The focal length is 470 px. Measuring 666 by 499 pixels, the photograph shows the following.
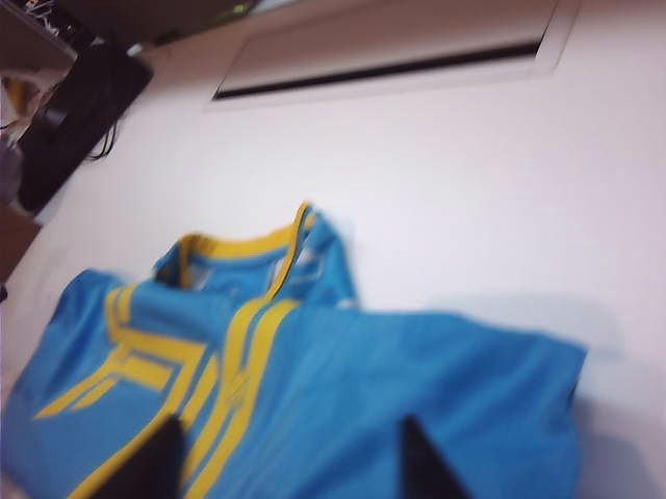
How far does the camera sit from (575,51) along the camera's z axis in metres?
0.279

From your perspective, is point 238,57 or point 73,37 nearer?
point 238,57

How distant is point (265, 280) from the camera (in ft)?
1.085

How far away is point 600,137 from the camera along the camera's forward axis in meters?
0.241

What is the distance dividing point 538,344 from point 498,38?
0.763ft

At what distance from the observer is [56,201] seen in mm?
707

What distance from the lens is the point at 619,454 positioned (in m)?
0.174

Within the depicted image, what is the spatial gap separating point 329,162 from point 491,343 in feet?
0.719

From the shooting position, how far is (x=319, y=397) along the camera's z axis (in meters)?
0.222

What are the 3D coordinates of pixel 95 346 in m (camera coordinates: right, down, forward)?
(-0.204, 0.083, 0.399)

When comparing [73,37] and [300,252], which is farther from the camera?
[73,37]

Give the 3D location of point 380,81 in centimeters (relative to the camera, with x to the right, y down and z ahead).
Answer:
(3.3, -13.2, 37.7)

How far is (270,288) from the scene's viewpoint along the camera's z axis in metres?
0.319

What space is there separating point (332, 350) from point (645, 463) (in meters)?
0.134

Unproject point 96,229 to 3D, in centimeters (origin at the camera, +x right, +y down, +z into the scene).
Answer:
(-29.1, -2.3, 57.0)

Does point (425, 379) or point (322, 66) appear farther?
point (322, 66)

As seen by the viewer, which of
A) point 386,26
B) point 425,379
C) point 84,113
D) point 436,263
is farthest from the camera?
point 84,113

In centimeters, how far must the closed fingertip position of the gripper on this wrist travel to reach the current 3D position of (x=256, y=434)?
16.0

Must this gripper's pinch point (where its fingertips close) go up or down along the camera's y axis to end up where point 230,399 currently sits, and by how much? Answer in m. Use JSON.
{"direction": "down", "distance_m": 0.050}

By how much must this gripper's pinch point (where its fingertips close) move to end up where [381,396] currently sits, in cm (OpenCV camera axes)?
(2.6, 2.4, 10.0)

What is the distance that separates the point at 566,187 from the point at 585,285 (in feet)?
0.181

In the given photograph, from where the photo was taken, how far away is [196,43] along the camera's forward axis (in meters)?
0.684

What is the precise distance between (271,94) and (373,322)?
1.061ft

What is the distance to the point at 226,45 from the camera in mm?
611

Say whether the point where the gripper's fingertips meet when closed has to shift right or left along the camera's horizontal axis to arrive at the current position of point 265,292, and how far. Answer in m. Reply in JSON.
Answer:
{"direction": "left", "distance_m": 0.040}

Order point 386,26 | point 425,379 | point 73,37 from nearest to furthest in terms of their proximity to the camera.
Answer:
point 425,379 < point 386,26 < point 73,37

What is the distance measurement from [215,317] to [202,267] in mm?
85
